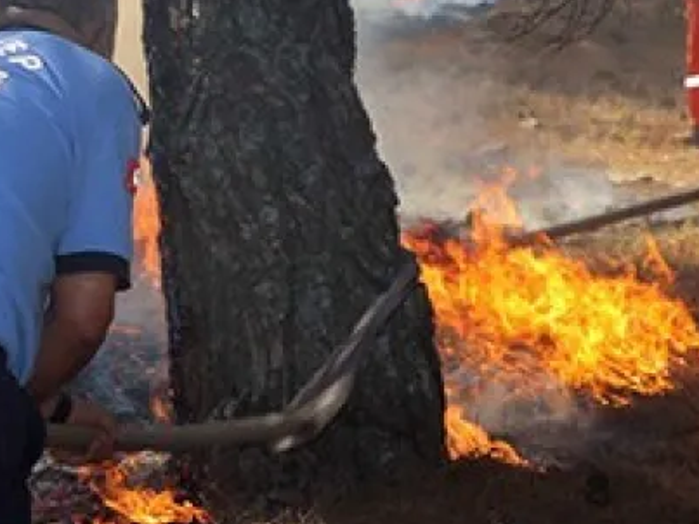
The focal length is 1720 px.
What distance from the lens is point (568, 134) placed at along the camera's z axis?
38.5 ft

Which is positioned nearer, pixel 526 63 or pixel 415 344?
pixel 415 344

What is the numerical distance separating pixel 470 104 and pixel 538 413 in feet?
23.7

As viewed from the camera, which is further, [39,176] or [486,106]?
[486,106]

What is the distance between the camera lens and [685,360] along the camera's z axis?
5.94 m

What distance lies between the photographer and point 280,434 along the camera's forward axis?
4.13 m

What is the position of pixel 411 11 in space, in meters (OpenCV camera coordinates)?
(0.57, -2.29, 15.77)

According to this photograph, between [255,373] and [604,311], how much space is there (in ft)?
6.66

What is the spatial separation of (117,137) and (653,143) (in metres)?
8.63

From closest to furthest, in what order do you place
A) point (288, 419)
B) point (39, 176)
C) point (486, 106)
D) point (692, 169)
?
point (39, 176) → point (288, 419) → point (692, 169) → point (486, 106)

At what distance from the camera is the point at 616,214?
22.6 feet

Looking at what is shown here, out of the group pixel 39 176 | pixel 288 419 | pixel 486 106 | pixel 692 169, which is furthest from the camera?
pixel 486 106

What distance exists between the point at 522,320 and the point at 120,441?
2860 millimetres

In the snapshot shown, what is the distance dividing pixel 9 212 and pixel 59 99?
25 centimetres

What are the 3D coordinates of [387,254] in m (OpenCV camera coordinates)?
(0.10, -0.02, 4.68)

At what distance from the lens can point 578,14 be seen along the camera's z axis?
242 inches

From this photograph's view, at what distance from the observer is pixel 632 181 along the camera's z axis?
1002 centimetres

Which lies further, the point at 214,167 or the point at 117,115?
the point at 214,167

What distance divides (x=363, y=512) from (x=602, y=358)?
161 cm

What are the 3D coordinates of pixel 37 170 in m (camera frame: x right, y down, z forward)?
(-0.54, -0.16, 2.96)

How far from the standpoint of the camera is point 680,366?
5.84m

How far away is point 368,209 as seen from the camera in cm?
466

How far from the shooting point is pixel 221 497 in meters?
4.68
